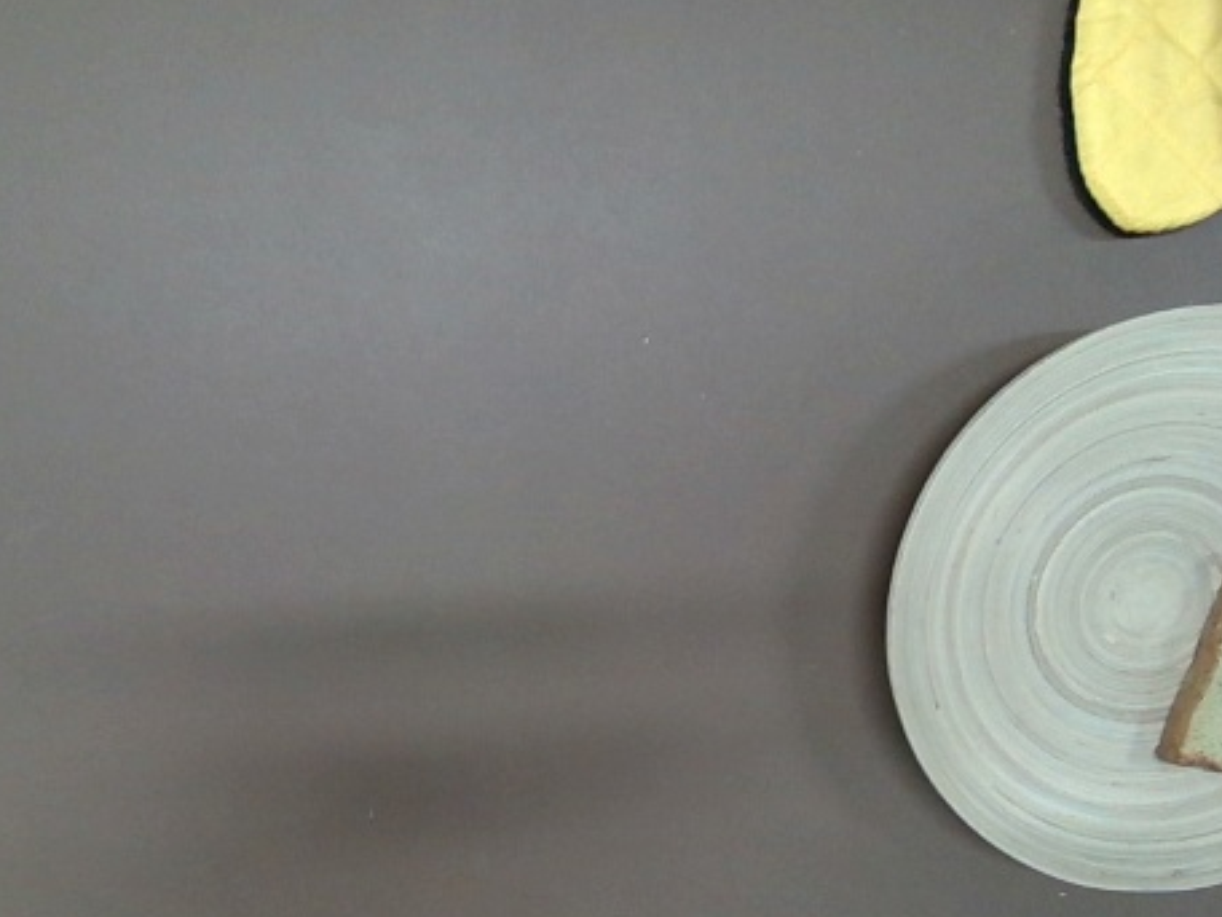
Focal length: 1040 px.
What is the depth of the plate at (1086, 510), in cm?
53.6
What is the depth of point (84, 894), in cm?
57.2
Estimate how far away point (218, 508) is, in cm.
53.3
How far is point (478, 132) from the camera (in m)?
0.502
